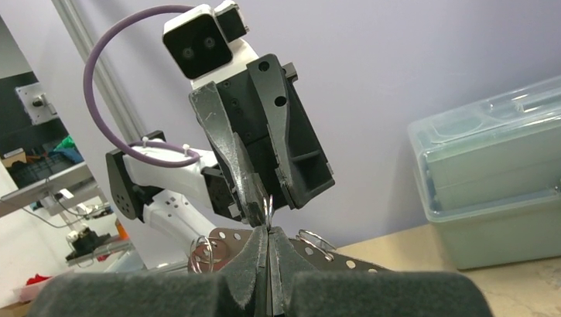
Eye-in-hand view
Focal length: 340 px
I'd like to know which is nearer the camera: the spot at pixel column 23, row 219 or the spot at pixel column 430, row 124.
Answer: The spot at pixel column 430, row 124 sits closer.
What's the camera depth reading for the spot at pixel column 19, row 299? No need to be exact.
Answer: Somewhere near 2.21 m.
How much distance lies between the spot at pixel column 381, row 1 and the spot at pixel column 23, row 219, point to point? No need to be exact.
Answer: That's roughly 2.90 m.
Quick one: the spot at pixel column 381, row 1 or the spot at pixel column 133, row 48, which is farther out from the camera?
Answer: the spot at pixel column 133, row 48
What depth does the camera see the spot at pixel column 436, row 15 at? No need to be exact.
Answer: Estimated at 0.61 m.
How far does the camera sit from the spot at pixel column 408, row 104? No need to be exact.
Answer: It's roughly 0.66 m from the lens.
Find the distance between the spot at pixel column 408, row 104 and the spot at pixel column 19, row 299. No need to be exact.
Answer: My estimate is 2.76 m.
